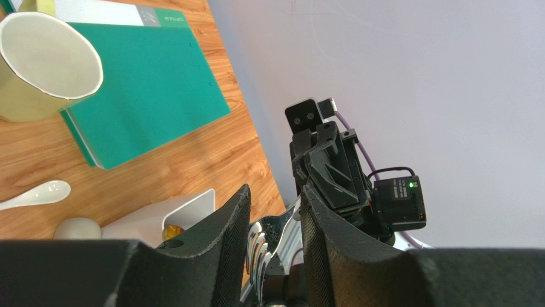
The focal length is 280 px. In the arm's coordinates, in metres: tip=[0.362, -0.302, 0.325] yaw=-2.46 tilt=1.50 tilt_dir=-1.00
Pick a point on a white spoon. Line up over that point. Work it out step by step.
White spoon: at (52, 191)
Going straight down, the gripper lands at: (21, 254)
Gap right in the image ≈ -0.005 m (as if seen from straight overhead; perspective puts the point's pixel right of the landing spot)
Gap up in the image ≈ 0.068 m
Image right, in the arm's axes = (cos(yaw), sin(yaw)) = (cos(-2.46), sin(-2.46)) = (-0.777, -0.630)
Image up, in the arm's axes = (-sin(yaw), cos(yaw)) = (0.630, -0.777)
Move = gap right × image right + gap up × image up = -0.005 × (-0.777, -0.630) + 0.068 × (0.630, -0.777) = (0.047, -0.050) m
New position = tip + move = (0.362, -0.302) + (0.047, -0.050) = (0.409, -0.352) m
Distance to move = √(0.047² + (-0.050)²) = 0.069 m
Lined up before the move (within 0.02 m)? 0.069 ≥ 0.02, so no
